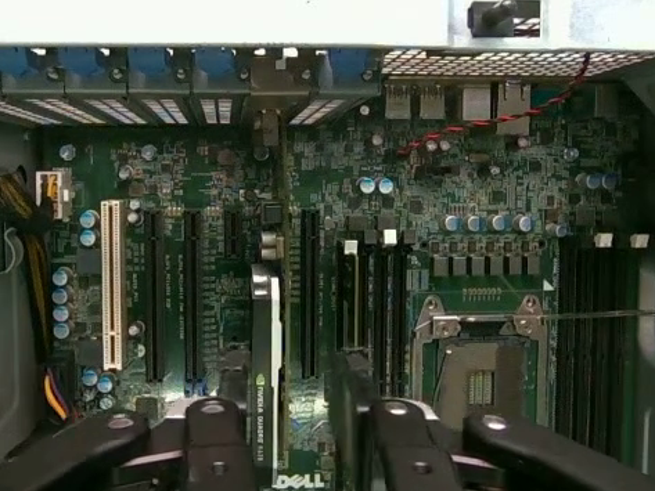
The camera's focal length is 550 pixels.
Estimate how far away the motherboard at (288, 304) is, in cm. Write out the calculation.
True size ≈ 31.5 cm
Opposite edges: (53, 331), (632, 266)
Size in pixels = √((632 - 53)² + (331 - 266)²) = 583 px
Depth = focal length × true size / size in pixels = 550 × 31.5 / 583 = 29.7 cm
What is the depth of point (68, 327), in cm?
28.0
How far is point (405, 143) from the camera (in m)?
0.29
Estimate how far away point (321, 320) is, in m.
0.29
